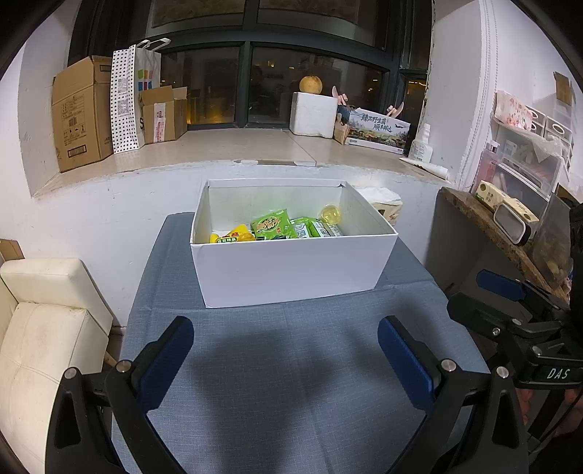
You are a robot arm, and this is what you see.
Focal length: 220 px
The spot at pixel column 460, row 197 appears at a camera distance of five hundred forty-eight millimetres.
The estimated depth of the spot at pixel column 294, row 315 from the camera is three hundred twenty millimetres.
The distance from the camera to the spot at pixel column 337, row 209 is four hundred eighty-one millimetres.
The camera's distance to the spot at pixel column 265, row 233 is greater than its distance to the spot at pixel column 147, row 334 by one hundred fifty-two millimetres.
